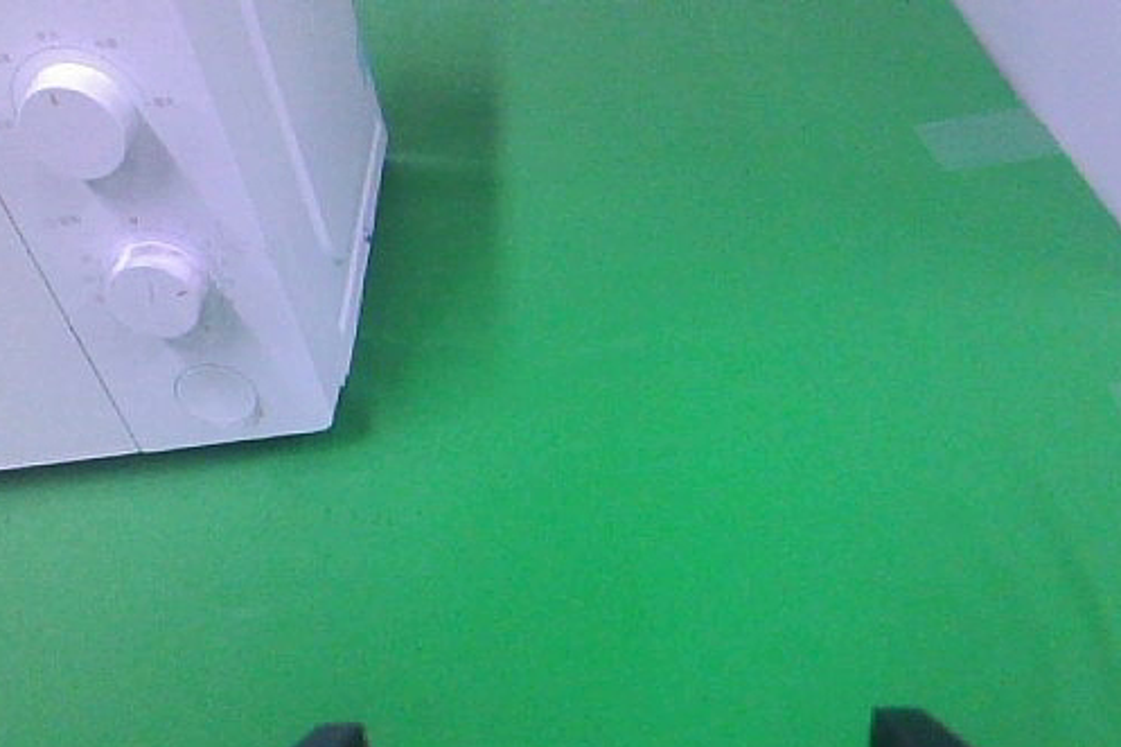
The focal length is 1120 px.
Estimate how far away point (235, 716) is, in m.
0.445
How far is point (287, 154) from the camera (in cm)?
49.8
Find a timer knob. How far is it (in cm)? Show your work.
Pixel: (77, 118)
Edge pixels: (54, 169), (98, 66)
Size in the image = √((98 − 54)² + (169 − 66)²) = 112 px
Physical size ≈ 4.0 cm
Depth = focal length × physical size ÷ size in the image = 1120 × 4.0 ÷ 112 = 40.0 cm
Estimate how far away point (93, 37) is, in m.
0.394
